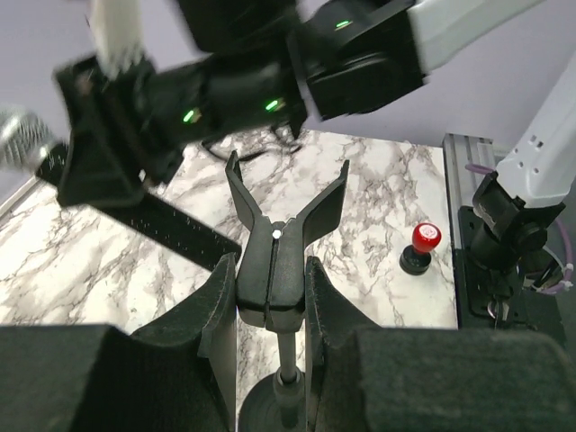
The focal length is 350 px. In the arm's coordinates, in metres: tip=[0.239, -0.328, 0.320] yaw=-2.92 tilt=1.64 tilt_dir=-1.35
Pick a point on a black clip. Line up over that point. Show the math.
Black clip: pixel (271, 274)
Where the gripper would land: (275, 265)
Offset right in the picture: about -0.001 m
Offset up in the picture: about -0.013 m
Picture right, in the arm's axes = (cos(yaw), sin(yaw)) = (cos(-2.92), sin(-2.92)) = (-0.976, -0.220)
Picture up, in the arm's axes = (-sin(yaw), cos(yaw)) = (0.220, -0.976)
Move = offset right * picture right + offset up * picture up = -0.001 * (-0.976, -0.220) + (-0.013) * (0.220, -0.976) = (-0.002, 0.013) m
Target = tip + move = (0.239, -0.328) + (-0.002, 0.013) = (0.237, -0.315) m
Distance to move = sqrt((-0.002)^2 + 0.013^2) = 0.013 m
Lined up before the move (within 0.02 m)? 0.013 < 0.02, so yes
